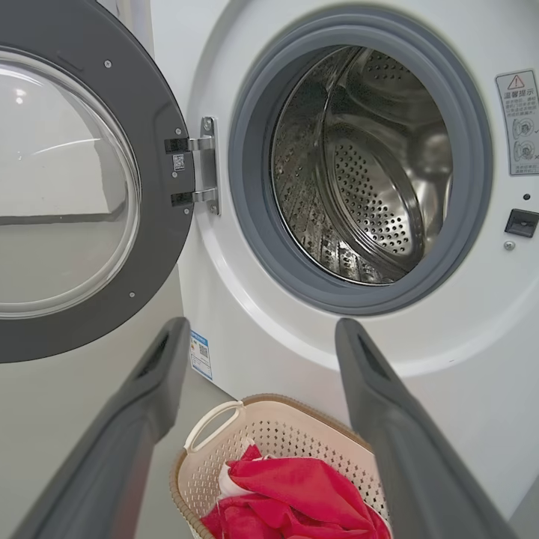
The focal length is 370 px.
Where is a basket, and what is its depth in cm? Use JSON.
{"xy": [292, 431], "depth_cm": 61.2}
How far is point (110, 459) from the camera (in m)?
0.07
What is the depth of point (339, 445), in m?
0.56
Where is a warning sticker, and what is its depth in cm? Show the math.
Position in the image: (518, 92)
Edges: (515, 73), (530, 174)
Apparent size = √((530 - 515)² + (174 - 73)²) = 102 px
True size ≈ 8.4 cm
Distance = focal length · true size / apparent size = 370 · 8.4 / 102 = 30.5 cm
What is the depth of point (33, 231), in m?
0.46
